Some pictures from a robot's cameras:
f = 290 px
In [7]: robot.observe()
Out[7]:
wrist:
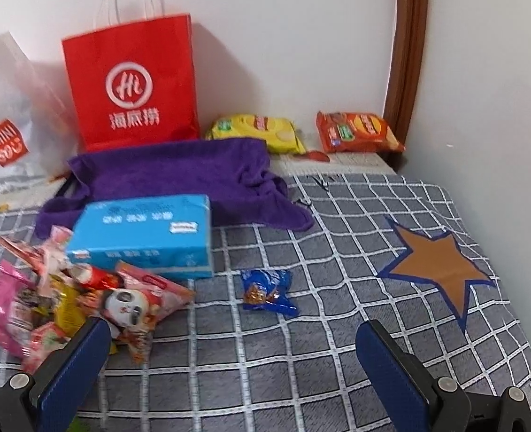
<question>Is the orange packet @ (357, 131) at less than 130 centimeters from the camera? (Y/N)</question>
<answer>Y</answer>
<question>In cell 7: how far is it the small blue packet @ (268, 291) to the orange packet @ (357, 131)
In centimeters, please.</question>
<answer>45.4 centimeters</answer>
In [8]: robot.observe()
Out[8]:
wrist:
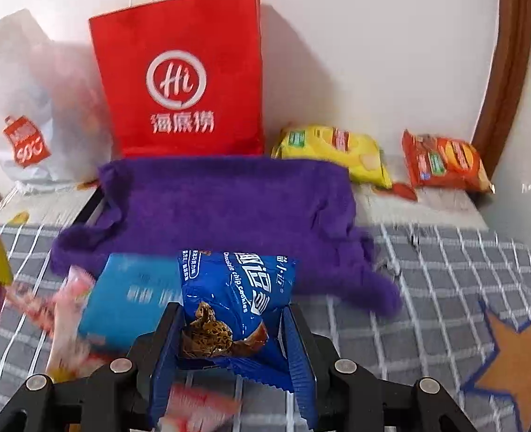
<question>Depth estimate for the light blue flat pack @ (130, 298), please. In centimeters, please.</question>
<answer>Around 20.3 centimeters.</answer>
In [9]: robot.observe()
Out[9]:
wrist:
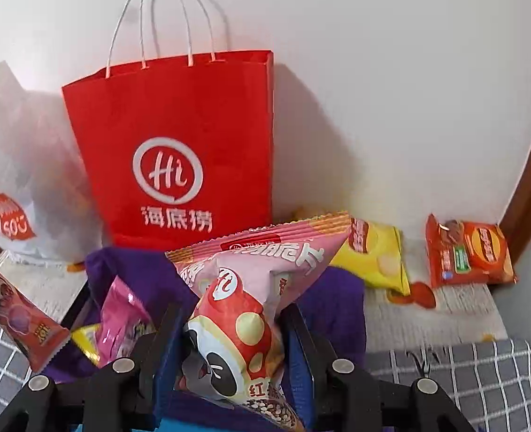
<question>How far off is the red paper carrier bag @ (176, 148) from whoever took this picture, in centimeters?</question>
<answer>It's roughly 28.8 centimeters from the lens.</answer>
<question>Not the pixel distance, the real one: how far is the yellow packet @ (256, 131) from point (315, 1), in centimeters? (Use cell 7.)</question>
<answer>I get 31.9 centimeters.</answer>
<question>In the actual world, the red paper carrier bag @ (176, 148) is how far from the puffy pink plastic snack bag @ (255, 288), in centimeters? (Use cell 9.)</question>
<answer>~23.5 centimeters</answer>
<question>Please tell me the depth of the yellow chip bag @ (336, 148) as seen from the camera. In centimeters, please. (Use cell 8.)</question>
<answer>I'd estimate 44.0 centimeters.</answer>
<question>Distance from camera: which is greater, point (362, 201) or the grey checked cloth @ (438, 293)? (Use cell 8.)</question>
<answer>Point (362, 201) is the farther one.</answer>
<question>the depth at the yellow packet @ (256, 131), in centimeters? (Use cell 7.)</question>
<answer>54.8 centimeters from the camera.</answer>
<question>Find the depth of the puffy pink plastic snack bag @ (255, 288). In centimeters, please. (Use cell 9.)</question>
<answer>Around 9.1 centimeters.</answer>
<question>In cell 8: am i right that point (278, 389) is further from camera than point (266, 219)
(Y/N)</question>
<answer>N</answer>
